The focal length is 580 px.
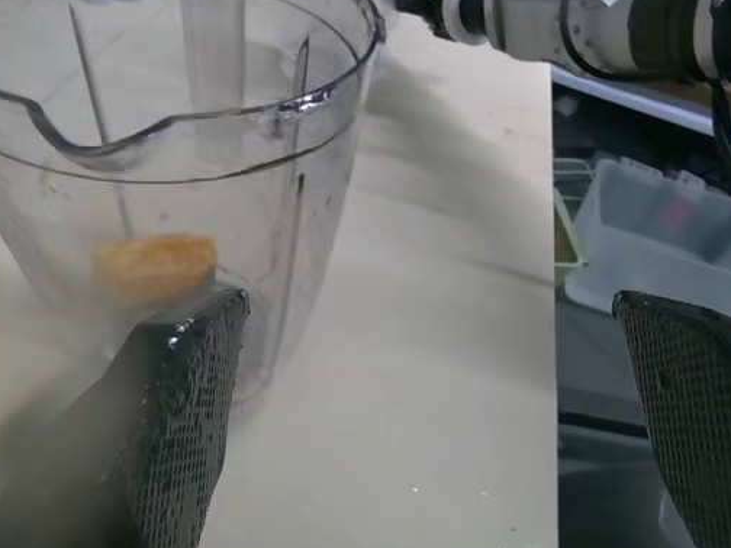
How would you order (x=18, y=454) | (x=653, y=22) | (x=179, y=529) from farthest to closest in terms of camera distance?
(x=653, y=22) → (x=18, y=454) → (x=179, y=529)

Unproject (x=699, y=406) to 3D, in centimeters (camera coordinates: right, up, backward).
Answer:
(4.4, -1.8, -7.4)

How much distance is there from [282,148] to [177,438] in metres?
0.083

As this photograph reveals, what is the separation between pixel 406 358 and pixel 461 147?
0.215 metres

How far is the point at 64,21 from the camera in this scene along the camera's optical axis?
19.1 cm

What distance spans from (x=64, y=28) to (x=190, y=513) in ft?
0.606

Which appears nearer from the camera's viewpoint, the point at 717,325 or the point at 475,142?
the point at 717,325

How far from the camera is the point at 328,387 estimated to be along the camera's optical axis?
286mm

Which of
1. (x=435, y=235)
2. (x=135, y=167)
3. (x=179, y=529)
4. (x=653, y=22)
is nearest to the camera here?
(x=179, y=529)

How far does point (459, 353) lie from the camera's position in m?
0.315

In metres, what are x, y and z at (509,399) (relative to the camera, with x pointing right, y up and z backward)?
(0.076, -0.066, -0.300)

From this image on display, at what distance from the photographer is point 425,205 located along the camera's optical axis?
394 millimetres

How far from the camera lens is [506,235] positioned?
0.389 meters

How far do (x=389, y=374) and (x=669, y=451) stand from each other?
0.719 ft

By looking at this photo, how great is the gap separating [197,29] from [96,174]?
123 mm

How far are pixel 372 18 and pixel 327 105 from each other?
50 millimetres

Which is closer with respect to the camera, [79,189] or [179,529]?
[179,529]

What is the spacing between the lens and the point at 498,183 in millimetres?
428

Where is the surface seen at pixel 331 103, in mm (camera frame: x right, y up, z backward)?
(-8, 41, -135)

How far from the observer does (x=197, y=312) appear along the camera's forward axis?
8.0cm

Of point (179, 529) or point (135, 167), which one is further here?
point (135, 167)

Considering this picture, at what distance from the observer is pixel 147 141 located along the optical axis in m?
0.111

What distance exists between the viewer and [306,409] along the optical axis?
0.905 ft
